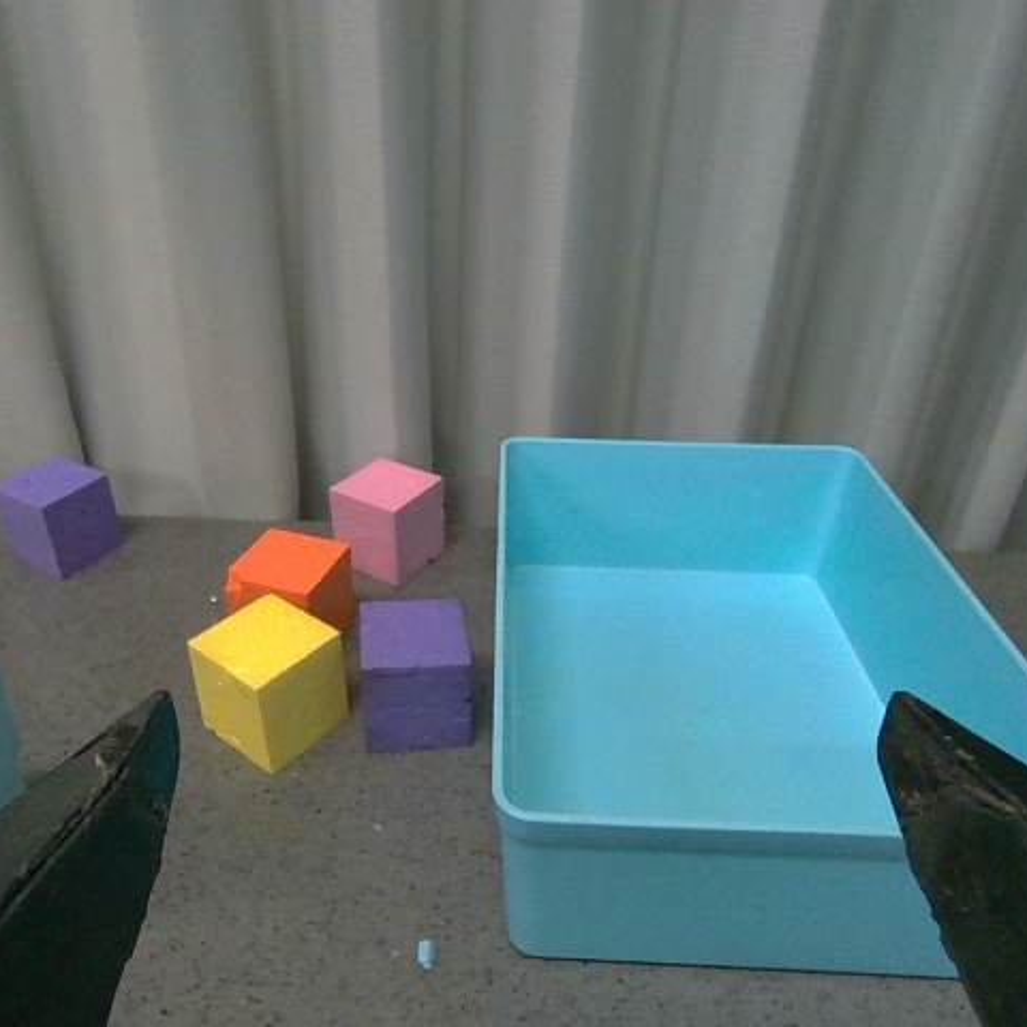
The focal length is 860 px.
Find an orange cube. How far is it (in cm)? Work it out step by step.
Location: (300, 568)
Edge pixels: (231, 565), (351, 586)
Span in the image = √((351 − 231)² + (586 − 565)²) = 122 px
Physical span ≈ 7.6 cm
Depth = focal length × physical span / span in the image = 860 × 7.6 / 122 = 53.6 cm
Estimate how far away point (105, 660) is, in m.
0.546
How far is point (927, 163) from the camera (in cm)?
55.9
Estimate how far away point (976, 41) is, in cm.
51.3
